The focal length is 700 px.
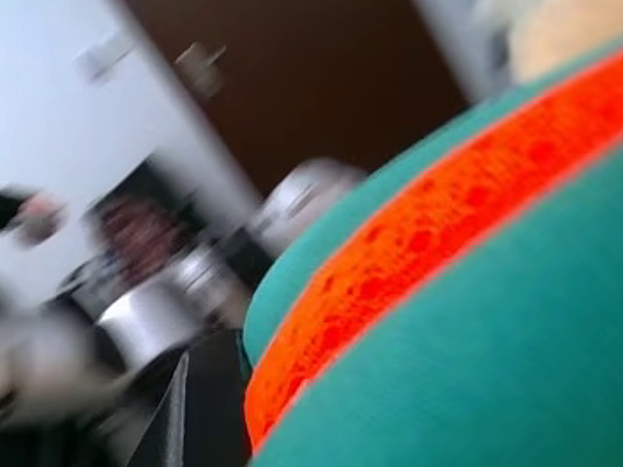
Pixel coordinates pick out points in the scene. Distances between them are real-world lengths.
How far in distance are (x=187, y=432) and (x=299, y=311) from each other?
0.02m

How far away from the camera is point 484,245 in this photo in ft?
0.19

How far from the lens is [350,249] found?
6.7cm

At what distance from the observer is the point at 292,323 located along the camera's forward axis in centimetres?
6.7

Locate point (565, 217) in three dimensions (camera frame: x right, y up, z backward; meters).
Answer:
(0.018, 0.001, -0.054)

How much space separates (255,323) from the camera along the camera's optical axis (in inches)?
3.41

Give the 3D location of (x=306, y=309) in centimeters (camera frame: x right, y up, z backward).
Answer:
(-0.1, -0.7, -6.6)

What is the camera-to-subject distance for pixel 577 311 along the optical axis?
0.05 metres

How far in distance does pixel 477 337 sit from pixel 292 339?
2.0cm

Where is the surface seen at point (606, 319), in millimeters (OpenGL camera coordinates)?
(19, -6, -49)

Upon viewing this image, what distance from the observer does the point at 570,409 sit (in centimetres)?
4.8

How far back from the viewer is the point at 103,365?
34.9 cm

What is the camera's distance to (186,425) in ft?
0.22

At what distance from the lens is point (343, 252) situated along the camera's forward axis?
2.67 inches

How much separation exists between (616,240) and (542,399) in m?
0.01
